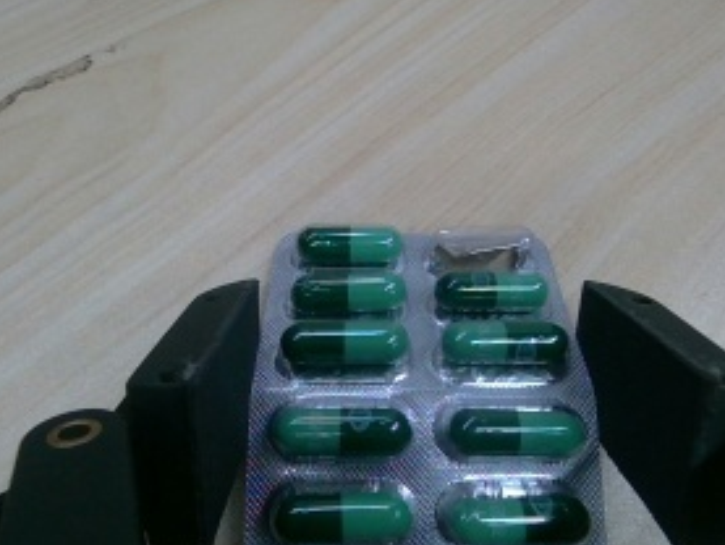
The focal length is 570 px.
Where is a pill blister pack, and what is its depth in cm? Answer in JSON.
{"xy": [422, 402], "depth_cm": 8.4}
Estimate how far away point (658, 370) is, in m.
0.07
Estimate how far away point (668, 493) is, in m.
0.07
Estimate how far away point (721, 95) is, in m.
0.15
